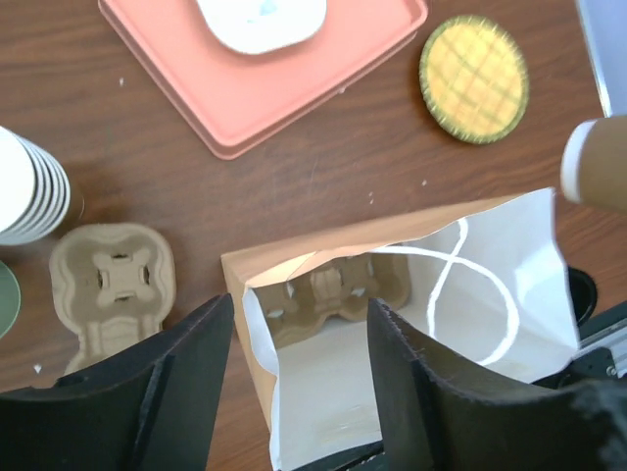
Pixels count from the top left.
Input: Are my finger tips less than 28 inches off from the cardboard cup carrier near [329, 289]?
Output: Yes
